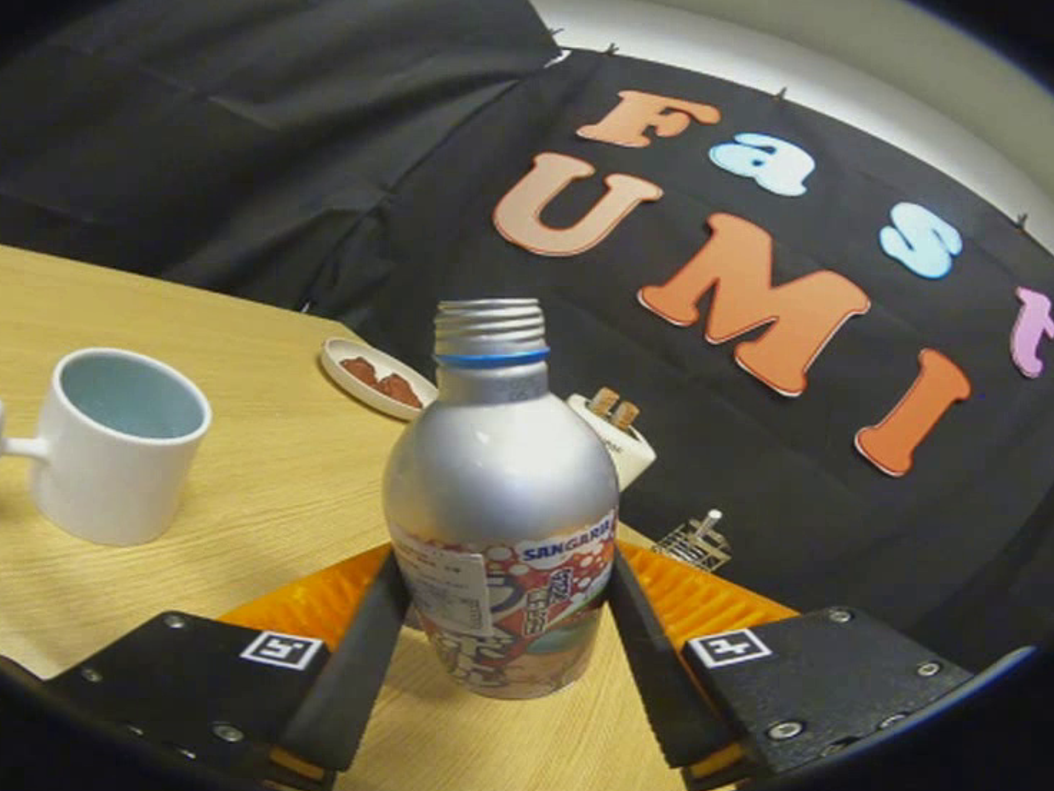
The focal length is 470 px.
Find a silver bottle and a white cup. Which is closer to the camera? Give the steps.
Silver bottle: pixel (505, 481), depth ≈ 9.8 cm
White cup: pixel (117, 446), depth ≈ 13.7 cm
Depths: 9.8 < 13.7
Closer to the camera: silver bottle
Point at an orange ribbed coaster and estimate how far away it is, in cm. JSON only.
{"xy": [712, 588], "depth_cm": 10.0}
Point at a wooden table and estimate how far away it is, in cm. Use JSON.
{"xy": [281, 495], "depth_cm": 31.6}
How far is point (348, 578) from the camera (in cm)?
11.6
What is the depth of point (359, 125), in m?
0.770
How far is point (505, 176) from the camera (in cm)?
88.3
